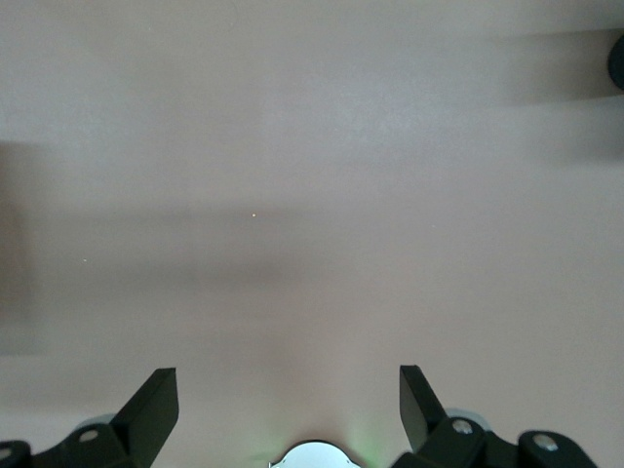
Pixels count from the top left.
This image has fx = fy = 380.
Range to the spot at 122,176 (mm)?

636 mm.

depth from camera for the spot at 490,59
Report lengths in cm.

57.9 cm.

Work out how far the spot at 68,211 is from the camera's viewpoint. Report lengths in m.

0.652 m.

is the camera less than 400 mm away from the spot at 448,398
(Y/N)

N.

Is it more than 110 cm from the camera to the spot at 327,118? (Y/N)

N.

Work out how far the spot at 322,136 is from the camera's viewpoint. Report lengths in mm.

613 mm.

